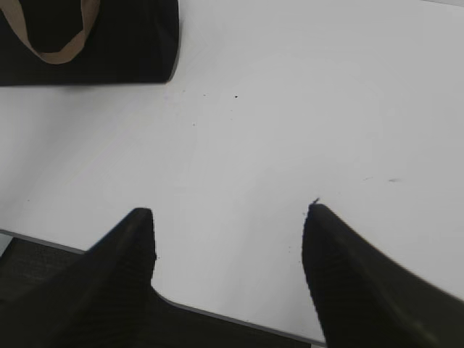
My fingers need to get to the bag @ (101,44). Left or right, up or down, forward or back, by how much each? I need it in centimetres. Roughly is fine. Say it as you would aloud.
Left: fifteen centimetres, up: two centimetres, forward: thirty-seven centimetres

